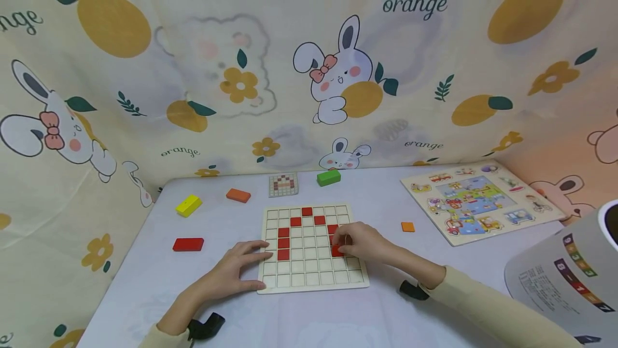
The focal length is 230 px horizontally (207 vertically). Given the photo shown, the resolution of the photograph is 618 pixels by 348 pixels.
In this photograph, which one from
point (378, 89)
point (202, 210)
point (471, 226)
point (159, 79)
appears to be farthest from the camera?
point (202, 210)

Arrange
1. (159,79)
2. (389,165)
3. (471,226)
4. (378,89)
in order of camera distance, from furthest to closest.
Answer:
(389,165)
(471,226)
(378,89)
(159,79)

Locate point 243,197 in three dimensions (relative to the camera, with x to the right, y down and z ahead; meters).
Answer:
(-0.160, 0.070, 0.615)

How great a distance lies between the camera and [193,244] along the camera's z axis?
0.530 m

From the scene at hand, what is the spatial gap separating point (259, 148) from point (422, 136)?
0.408 m

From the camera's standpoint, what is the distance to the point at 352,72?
44.1 cm

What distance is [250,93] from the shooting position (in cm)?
44.8

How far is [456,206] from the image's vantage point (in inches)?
22.21

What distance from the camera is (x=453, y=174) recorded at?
2.122ft

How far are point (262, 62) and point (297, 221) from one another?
1.253ft

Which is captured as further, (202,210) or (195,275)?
(202,210)

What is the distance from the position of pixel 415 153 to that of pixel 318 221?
13.31 inches

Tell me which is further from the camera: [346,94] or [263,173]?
[263,173]

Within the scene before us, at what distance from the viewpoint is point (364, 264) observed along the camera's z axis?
1.561ft

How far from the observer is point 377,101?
49.9 cm

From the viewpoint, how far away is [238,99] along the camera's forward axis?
17.96 inches

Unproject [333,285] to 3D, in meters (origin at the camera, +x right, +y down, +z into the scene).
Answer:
(0.059, 0.242, 0.452)

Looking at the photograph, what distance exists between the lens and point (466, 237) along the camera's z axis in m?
0.506

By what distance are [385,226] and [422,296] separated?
17.4 cm

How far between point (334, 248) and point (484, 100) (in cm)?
46.2

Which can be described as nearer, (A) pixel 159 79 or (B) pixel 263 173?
(A) pixel 159 79

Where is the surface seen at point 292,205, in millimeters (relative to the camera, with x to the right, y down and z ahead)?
(-29, 90, 600)

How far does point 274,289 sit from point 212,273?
0.125 meters
